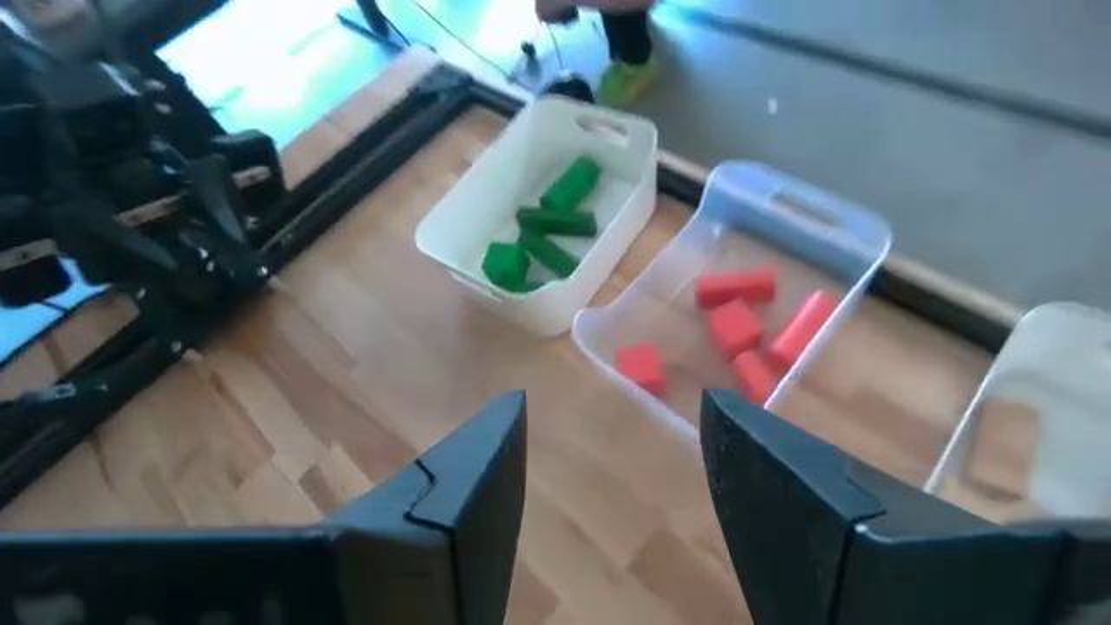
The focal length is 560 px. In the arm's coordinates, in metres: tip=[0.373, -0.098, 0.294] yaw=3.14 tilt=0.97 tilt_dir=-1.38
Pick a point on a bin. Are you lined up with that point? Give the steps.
Bin: at (818, 368)
Spot straight below the gripper: (711, 601)
Error right in the picture ≈ 0.099 m
Error up in the picture ≈ 0.152 m
Picture right, in the arm's axes = (cos(yaw), sin(yaw)) = (cos(3.14), sin(3.14)) = (-1.000, 0.002)
Picture up, in the arm's axes = (-sin(yaw), cos(yaw)) = (-0.002, -1.000)
Move = error right * picture right + error up * picture up = 0.099 * (-1.000, 0.002) + 0.152 * (-0.002, -1.000) = (-0.099, -0.152) m
Goal = tip + move = (0.373, -0.098) + (-0.099, -0.152) = (0.274, -0.250) m
Distance to move = sqrt((-0.099)^2 + (-0.152)^2) = 0.181 m
Lined up (within 0.02 m)? 0.181 >= 0.02, so no
